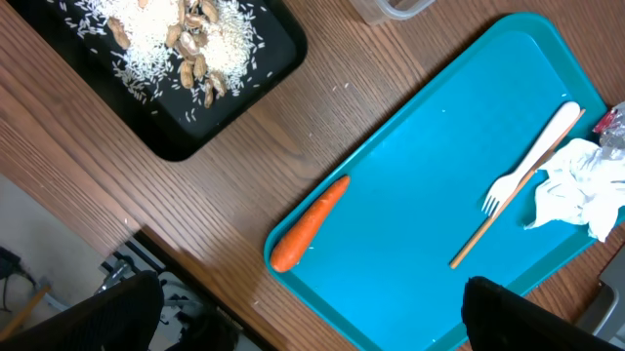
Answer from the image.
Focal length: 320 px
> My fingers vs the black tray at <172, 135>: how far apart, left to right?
Left: 15.3 centimetres
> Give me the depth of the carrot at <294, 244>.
35.9 centimetres
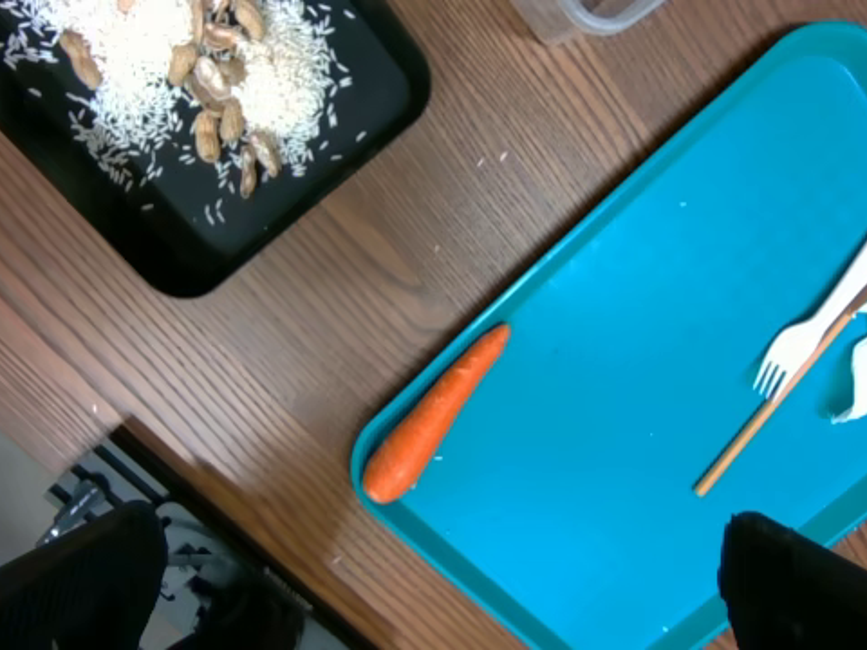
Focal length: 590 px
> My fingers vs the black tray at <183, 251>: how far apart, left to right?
Left: 15.3 centimetres
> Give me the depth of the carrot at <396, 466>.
36.0 centimetres
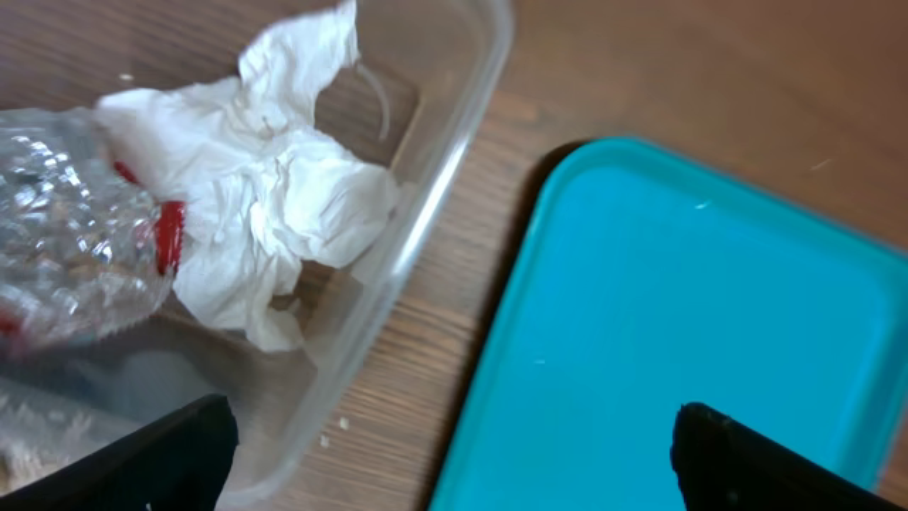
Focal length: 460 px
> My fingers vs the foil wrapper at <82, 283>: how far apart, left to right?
Left: 13.1 centimetres
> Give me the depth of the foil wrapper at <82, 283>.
16.1 centimetres
